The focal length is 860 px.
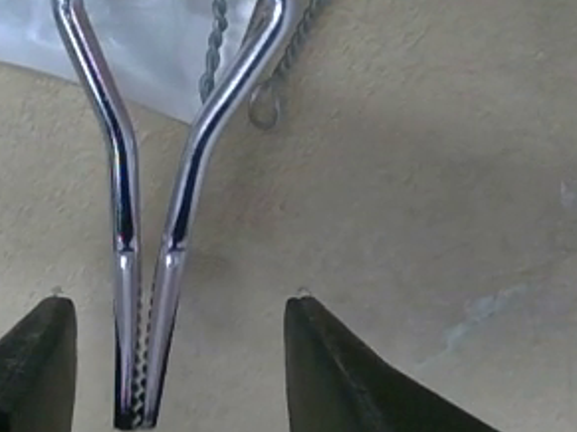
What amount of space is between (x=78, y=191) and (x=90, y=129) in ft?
0.040

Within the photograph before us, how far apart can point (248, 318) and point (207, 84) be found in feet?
0.169

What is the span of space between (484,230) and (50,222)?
83mm

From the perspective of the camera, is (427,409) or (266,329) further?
(266,329)

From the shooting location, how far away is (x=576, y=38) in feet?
0.511

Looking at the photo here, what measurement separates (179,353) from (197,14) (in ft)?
0.231

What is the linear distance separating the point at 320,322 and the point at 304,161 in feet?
0.126

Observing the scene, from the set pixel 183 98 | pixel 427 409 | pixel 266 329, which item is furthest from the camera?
pixel 266 329

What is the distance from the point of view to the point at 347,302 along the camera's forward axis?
0.568 ft

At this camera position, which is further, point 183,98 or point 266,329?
point 266,329

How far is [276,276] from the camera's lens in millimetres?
169

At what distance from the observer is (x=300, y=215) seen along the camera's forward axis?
0.163 metres

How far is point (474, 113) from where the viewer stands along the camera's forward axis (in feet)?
0.523

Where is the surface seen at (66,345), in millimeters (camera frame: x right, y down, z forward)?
(-33, 19, 125)

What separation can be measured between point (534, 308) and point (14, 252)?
0.340 ft

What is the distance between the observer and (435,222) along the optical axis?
0.168 m

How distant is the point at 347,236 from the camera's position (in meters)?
0.167

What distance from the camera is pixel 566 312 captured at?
7.13 inches

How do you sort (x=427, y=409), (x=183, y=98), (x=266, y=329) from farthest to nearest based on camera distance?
(x=266, y=329), (x=183, y=98), (x=427, y=409)

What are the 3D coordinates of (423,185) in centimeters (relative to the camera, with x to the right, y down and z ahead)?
(2.4, -0.6, 16.4)

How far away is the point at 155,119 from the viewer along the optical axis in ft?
0.499

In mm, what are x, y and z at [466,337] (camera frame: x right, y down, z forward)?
(36, 25, 181)
